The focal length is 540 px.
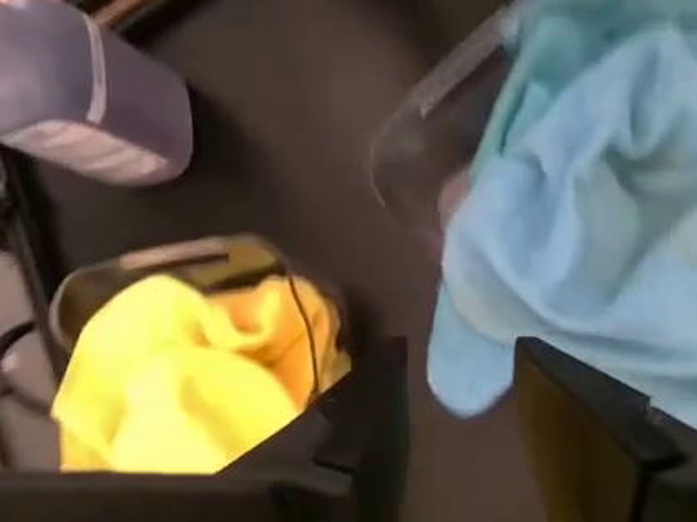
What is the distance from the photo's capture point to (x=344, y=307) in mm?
399

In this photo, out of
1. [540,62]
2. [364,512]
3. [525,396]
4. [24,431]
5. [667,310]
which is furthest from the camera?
[24,431]

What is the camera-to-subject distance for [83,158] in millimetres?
419

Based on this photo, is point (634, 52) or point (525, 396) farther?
point (634, 52)

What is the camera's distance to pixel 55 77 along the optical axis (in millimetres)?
365

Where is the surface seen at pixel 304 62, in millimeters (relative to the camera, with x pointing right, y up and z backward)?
(-34, 160, -445)

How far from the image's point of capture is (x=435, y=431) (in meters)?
0.361

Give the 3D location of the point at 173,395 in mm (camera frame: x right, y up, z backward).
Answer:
(-92, -72, -296)

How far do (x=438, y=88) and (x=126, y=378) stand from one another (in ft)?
0.935

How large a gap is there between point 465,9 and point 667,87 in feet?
0.745

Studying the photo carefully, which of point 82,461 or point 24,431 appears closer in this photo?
point 82,461

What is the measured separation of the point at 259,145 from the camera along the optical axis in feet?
1.473

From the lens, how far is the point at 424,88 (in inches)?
15.86

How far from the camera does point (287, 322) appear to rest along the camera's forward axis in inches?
13.72

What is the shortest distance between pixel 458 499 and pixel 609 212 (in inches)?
8.85

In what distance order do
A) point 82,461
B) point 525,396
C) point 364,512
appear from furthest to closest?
point 82,461
point 525,396
point 364,512

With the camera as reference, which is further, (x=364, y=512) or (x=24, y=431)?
(x=24, y=431)

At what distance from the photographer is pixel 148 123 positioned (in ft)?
1.388

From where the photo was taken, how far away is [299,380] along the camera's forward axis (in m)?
0.340

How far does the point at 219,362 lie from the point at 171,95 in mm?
242

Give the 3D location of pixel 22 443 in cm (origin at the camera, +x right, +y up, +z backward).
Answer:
(-96.5, -54.7, -170.7)

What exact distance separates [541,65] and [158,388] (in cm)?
25.6

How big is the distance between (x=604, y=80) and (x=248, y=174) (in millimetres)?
296
